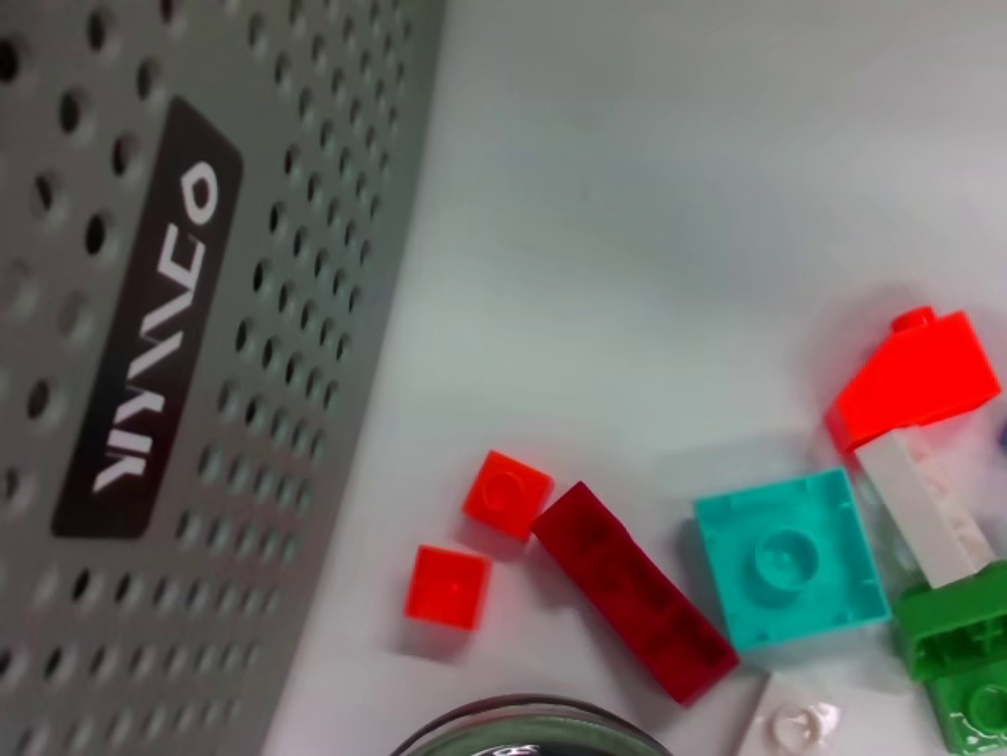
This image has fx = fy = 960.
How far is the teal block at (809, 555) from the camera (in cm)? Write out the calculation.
Real size ≈ 3.1 cm
Edges: (713, 579), (868, 542)
Apparent size = √((868 - 713)² + (579 - 542)²) = 159 px
Distance from the camera = focal length · real size / apparent size = 960 · 3.1 / 159 = 18.7 cm
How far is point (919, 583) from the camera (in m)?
0.197
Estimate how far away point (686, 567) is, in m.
0.210
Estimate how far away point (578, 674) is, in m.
0.208
